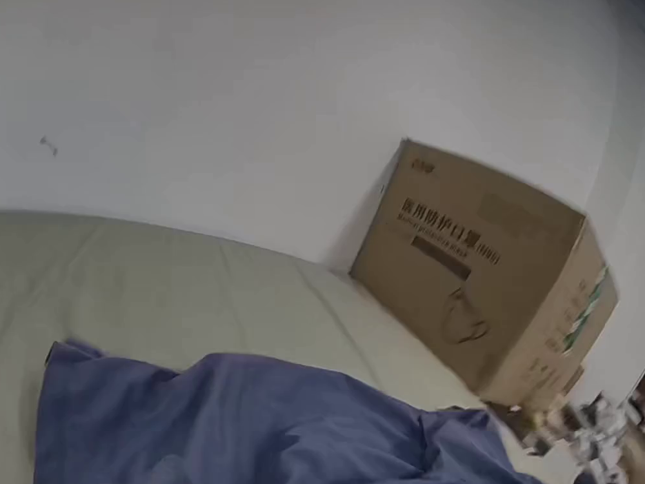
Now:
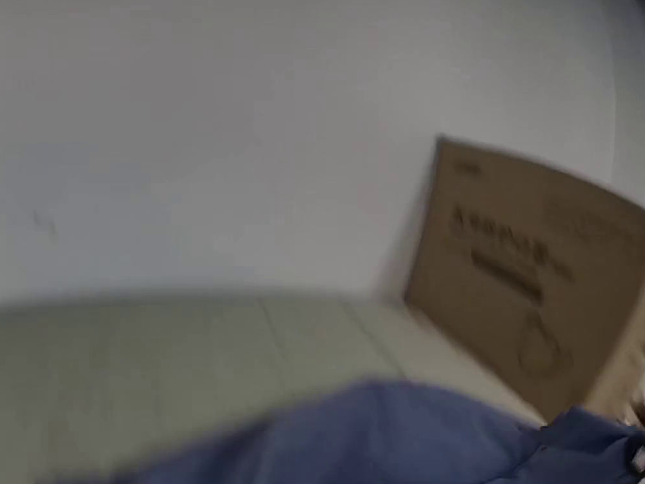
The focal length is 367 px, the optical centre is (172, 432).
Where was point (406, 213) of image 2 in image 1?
[361, 200]
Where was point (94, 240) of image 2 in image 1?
[89, 169]
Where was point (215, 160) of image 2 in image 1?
[203, 123]
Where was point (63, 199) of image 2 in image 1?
[72, 130]
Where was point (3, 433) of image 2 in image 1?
out of view
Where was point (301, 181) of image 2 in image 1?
[273, 155]
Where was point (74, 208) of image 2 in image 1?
[79, 139]
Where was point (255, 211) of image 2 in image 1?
[228, 171]
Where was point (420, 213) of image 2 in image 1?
[374, 203]
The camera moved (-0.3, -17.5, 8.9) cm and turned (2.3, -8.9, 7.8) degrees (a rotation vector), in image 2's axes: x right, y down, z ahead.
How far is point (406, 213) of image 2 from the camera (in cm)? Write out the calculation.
Same point in image 1: (361, 200)
Lens distortion: too large to triangulate
Estimated depth: about 70.5 cm
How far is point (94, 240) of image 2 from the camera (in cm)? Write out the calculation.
Same point in image 1: (89, 169)
Lens distortion: too large to triangulate
Estimated depth: about 66.3 cm
